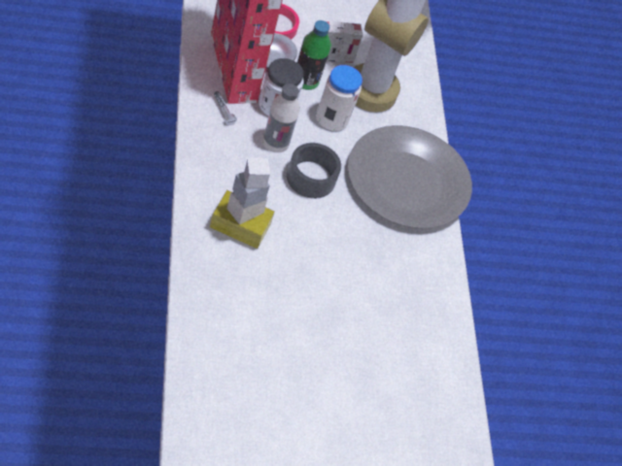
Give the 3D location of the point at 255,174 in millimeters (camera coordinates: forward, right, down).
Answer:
(1687, -91, -96)

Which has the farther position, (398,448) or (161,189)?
(161,189)

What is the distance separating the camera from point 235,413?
1630mm

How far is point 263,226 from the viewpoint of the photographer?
5.874ft

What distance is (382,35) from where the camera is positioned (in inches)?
75.27

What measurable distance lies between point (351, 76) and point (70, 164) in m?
1.26

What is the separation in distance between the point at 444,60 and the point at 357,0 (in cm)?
131.2

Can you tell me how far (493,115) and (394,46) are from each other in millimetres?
1548

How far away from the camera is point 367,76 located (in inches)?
79.38

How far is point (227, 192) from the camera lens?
71.49 inches

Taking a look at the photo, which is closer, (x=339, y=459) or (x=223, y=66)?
(x=339, y=459)

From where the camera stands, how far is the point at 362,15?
2.21m

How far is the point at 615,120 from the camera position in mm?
3502

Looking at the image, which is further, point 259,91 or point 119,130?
point 119,130

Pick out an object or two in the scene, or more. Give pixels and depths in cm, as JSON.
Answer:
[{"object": "block", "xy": [244, 230], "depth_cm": 178.7}, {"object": "bolt", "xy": [224, 107], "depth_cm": 196.2}]

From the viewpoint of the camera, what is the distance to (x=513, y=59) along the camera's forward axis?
3.57 metres

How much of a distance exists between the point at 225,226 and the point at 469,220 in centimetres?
146.6

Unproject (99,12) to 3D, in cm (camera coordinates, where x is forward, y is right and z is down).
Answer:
(329.2, -67.4, -70.5)
